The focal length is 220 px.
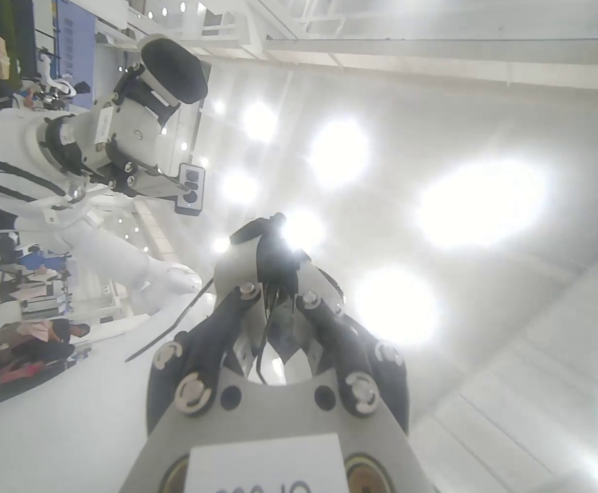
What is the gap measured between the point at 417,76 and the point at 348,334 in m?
4.892

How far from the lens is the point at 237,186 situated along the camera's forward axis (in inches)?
211.22

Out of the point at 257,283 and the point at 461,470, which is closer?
the point at 257,283

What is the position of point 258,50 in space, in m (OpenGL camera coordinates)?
(-0.952, 4.491, -4.830)

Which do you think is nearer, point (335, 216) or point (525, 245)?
point (525, 245)

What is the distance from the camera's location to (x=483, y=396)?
363.9 cm

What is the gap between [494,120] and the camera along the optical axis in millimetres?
3164

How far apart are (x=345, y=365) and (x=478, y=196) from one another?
14.163 feet

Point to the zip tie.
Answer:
[263,339]

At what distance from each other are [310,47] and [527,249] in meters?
4.938

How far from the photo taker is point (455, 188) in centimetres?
354.1

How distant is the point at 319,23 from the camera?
4295mm

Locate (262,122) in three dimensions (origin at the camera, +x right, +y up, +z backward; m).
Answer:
(-0.889, 2.936, -5.003)

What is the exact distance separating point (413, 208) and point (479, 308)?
1.821 metres

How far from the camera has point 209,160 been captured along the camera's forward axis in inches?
224.01

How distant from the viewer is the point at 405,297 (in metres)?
3.943

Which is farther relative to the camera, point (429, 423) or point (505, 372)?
point (429, 423)

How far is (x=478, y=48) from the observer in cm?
282.3
